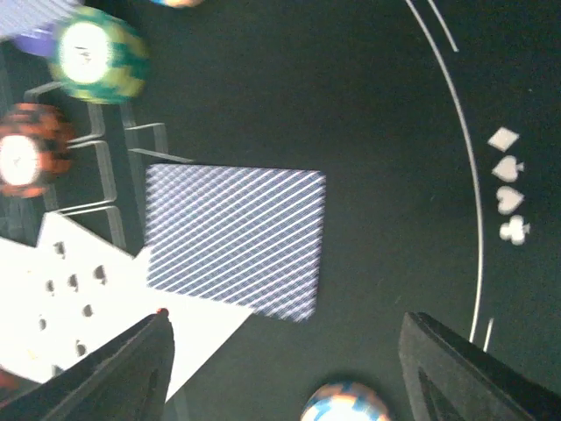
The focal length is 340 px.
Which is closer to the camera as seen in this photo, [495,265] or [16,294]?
[495,265]

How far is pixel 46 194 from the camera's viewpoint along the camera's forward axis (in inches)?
7.67

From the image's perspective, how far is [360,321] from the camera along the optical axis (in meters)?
0.144

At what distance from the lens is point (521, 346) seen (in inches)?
4.92

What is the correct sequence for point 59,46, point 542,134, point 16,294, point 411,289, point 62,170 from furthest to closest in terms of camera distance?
point 16,294, point 62,170, point 59,46, point 411,289, point 542,134

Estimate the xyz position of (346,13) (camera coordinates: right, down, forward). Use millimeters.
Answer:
(27, -77, 132)

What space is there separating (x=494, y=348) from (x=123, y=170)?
0.183 m

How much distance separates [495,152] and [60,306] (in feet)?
0.761

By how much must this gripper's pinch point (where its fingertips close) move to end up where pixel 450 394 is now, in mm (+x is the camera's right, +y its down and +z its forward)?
(32, 3, -28)

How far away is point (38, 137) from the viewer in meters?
0.171

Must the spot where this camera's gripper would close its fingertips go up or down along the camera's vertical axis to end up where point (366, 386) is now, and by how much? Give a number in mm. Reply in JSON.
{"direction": "down", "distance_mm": 42}

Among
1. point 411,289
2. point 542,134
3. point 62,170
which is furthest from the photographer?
point 62,170

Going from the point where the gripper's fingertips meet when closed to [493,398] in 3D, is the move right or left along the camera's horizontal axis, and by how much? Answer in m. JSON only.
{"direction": "right", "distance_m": 0.032}

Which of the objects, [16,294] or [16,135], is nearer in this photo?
[16,135]

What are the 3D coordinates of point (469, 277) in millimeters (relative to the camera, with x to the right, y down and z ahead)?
(72, 25, 128)

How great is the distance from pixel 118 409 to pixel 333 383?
0.106 meters

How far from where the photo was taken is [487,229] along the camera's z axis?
0.407 ft

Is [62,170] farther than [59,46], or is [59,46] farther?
[62,170]

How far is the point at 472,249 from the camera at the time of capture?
127 mm

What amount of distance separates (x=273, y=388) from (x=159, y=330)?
97 mm

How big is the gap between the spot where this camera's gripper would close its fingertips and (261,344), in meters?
0.072

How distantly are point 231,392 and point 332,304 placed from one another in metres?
0.071

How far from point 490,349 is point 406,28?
12.4cm

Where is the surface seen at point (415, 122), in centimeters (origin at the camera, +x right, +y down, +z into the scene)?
(5.2, -3.4, 12.8)

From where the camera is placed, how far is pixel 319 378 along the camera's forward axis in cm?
15.3

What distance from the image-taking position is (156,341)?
0.273 ft

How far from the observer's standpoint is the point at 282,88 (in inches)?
5.65
